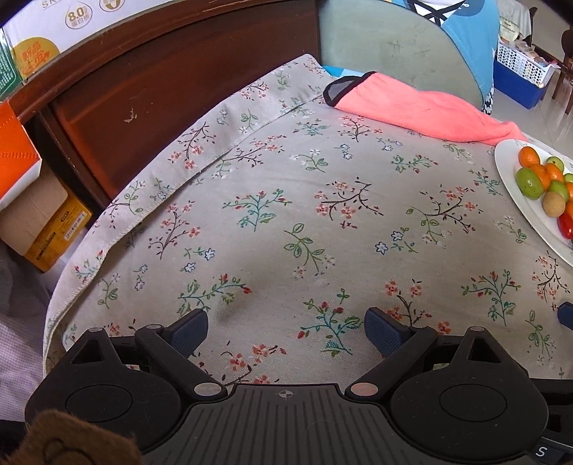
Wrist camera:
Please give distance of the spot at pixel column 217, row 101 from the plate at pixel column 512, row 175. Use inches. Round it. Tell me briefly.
About 14 inches.
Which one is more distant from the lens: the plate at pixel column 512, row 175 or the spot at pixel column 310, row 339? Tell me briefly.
the plate at pixel column 512, row 175
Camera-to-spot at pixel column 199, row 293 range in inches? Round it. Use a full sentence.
The camera is 7 inches from the spot at pixel column 199, row 293.
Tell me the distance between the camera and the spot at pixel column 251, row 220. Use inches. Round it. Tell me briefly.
About 8 inches.
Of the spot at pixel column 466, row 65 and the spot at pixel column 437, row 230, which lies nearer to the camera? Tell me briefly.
the spot at pixel column 437, row 230
